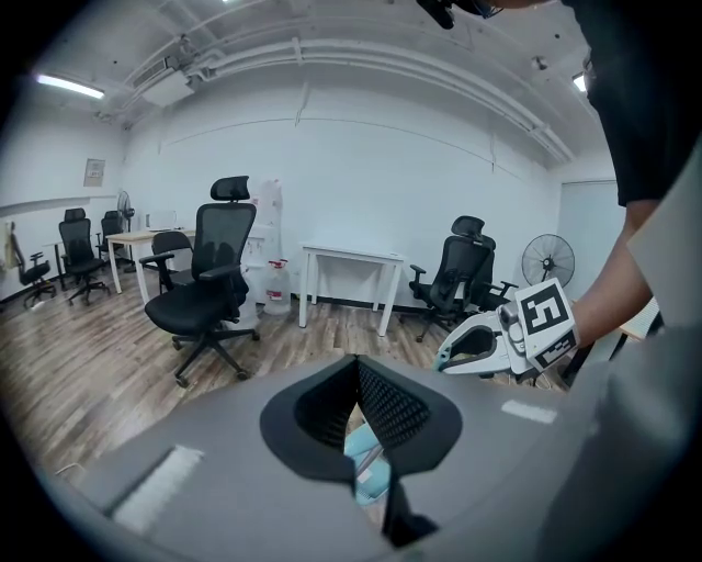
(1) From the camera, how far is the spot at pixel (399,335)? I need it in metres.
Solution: About 1.52 m.
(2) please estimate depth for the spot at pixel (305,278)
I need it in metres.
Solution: About 1.31 m.
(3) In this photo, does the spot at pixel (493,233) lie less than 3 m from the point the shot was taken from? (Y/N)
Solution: Y.
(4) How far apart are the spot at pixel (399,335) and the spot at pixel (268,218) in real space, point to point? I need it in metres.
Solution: About 1.75 m.
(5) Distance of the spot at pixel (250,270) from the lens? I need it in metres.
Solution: About 1.56 m.
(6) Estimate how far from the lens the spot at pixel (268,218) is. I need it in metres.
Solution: About 1.53 m.
